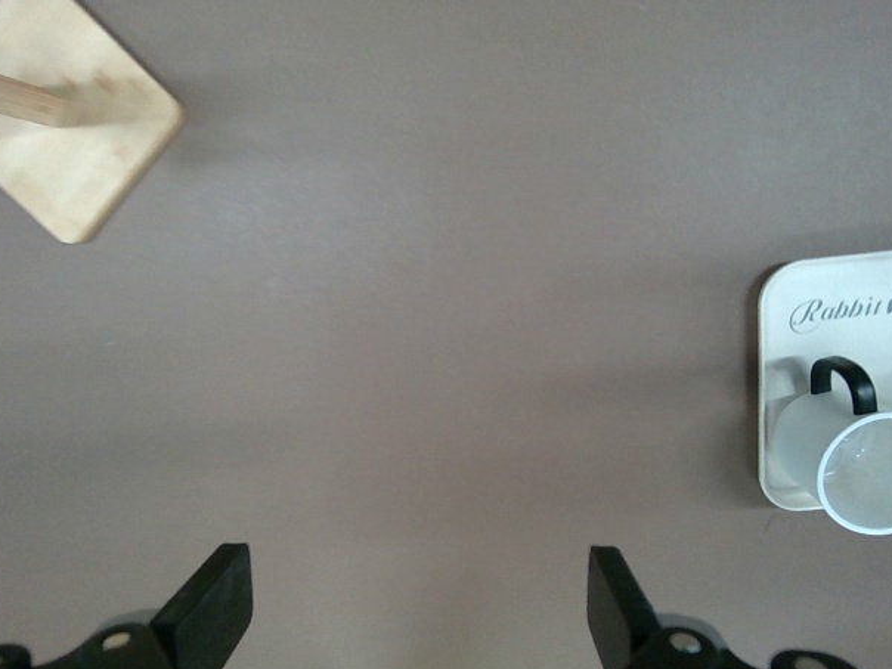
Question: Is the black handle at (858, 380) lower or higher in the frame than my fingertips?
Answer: higher

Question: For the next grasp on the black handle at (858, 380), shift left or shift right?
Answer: right

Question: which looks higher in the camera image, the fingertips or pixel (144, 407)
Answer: pixel (144, 407)

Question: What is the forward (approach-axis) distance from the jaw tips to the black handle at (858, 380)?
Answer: roughly 0.257 meters

